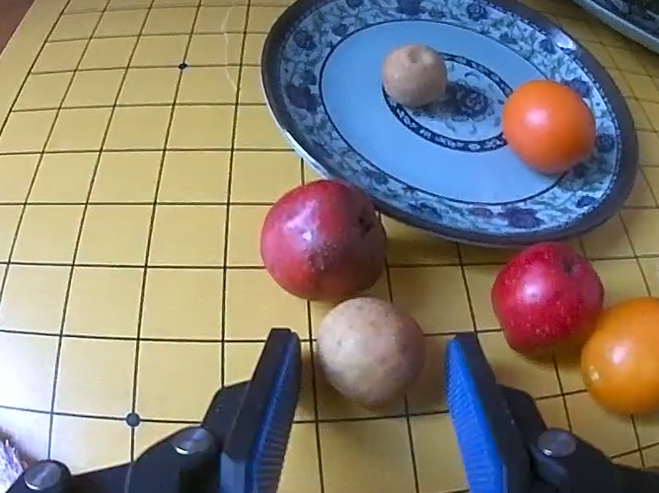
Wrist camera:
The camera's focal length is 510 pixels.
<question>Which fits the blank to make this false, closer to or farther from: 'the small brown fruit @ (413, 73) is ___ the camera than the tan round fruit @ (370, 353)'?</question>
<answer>Closer to.</answer>
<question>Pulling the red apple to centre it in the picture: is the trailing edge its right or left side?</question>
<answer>Right.</answer>
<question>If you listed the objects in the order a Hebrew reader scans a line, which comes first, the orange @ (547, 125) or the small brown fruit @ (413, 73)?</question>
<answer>The orange.</answer>
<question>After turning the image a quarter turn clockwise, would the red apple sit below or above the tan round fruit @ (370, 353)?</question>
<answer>Below.</answer>
